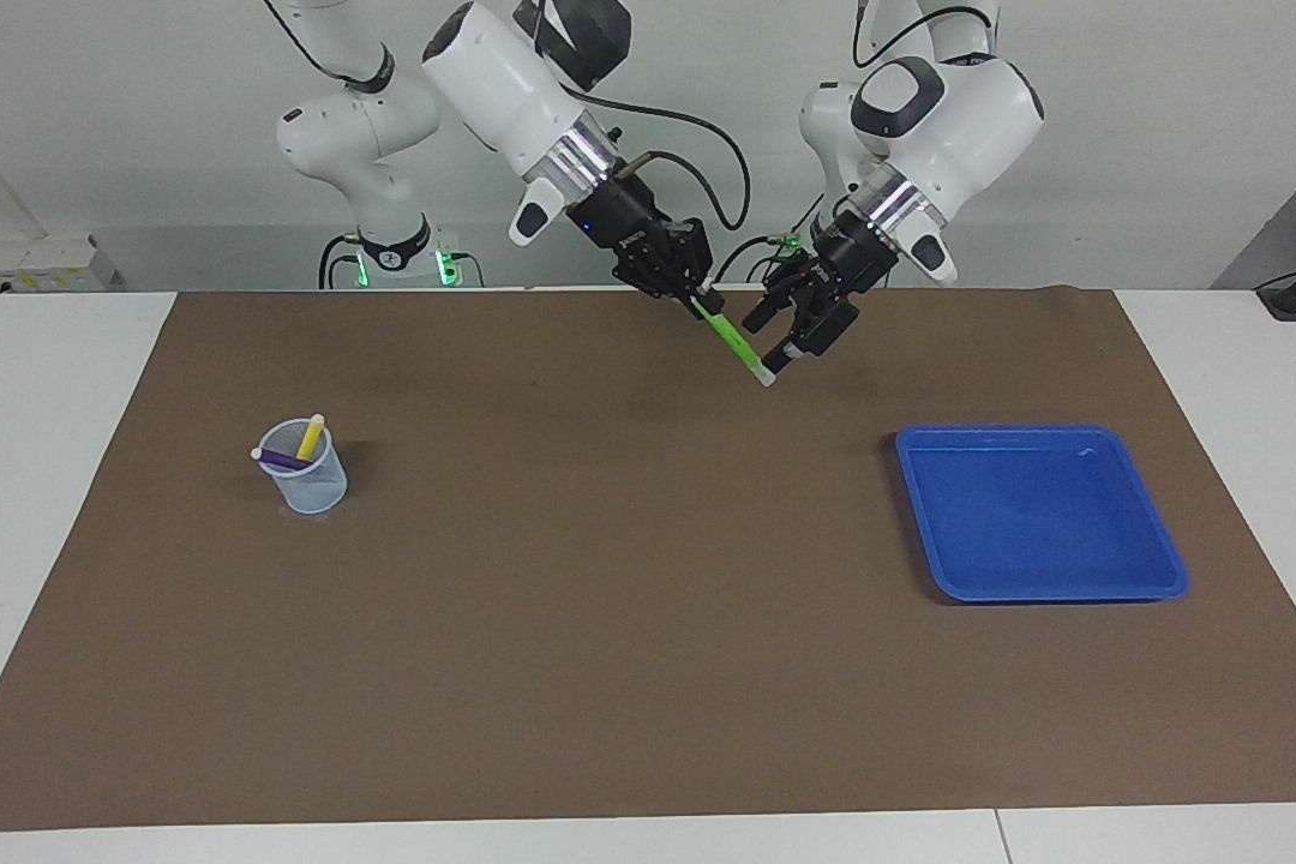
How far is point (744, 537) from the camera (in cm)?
97.8
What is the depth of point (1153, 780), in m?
0.814
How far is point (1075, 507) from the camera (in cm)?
101.3
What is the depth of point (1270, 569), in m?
0.971
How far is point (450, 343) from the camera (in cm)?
116.6
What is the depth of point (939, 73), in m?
0.690
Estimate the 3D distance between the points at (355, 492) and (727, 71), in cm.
119.9
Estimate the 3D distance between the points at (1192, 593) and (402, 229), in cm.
127.2
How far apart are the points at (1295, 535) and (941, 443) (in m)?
0.476
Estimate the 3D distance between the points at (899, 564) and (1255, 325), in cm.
83.5
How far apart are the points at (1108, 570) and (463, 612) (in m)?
0.830
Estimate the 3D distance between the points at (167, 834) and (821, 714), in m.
0.712
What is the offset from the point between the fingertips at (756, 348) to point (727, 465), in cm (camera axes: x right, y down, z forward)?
0.3, 13.7, 25.3
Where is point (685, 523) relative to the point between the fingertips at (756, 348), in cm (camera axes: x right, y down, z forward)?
-6.1, 21.3, 19.6
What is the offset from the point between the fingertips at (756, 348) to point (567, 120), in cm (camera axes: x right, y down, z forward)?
-19.1, -18.0, -15.6
